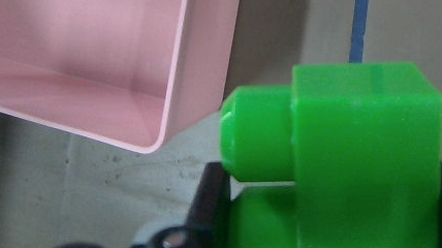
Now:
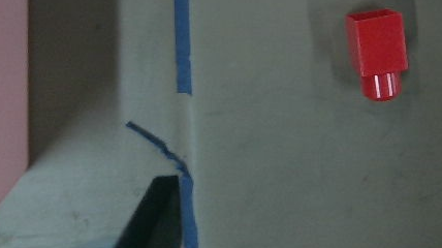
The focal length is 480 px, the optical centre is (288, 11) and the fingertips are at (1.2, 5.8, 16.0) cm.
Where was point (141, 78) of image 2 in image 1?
[320, 48]
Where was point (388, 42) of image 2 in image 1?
out of view
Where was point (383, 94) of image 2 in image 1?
out of view
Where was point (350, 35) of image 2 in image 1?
out of view
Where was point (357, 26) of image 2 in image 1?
out of view
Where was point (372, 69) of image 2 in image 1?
out of view
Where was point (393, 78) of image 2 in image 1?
out of view
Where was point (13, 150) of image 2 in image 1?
[214, 83]
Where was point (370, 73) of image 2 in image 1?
out of view
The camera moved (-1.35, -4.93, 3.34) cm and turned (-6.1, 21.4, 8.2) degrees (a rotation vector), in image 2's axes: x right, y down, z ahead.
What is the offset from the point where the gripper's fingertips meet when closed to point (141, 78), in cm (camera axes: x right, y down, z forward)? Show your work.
In image 1: (320, 48)
Lens distortion: small
With the camera's turn undone = (320, 48) rotated by (6.1, -21.4, -8.2) degrees = (138, 5)
Disparity in y = 5 - 78 = -73 px
Pixels from centre = 5 - 11 = -6 px
Depth = (focal length × move down - pixels from centre × move ahead) / disparity = (480 × (-4.93) - (-6) × 3.34) / (-73) = (-2366.4 - (-20.04)) / (-73) = -2346.36 / (-73) = 32.1 cm
Right of the camera = (x - centre x) × depth / focal length = (141 - 288) × 32.1 / 480 = -9.8 cm
Down from the camera = (y - centre y) × depth / focal length = (78 - 11) × 32.1 / 480 = 4.5 cm
Offset = (right, down, depth) - fingertips = (-9.8, 4.5, 32.1) - (1.2, 5.8, 16.0) = (-11.0, -1.3, 16.1) cm
Between the fingers? no
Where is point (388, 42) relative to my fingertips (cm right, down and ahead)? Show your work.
In image 1: out of view, so can't triangulate
Depth by eye ≈ 30.4 cm
Right of the camera = (x - centre x) × depth / focal length = (388 - 288) × 30.4 / 480 = 6.3 cm
Down from the camera = (y - centre y) × depth / focal length = (42 - 11) × 30.4 / 480 = 2.0 cm
Offset = (right, down, depth) - fingertips = (6.3, 2.0, 30.4) - (1.2, 5.8, 16.0) = (5.1, -3.8, 14.4) cm
Between the fingers? no
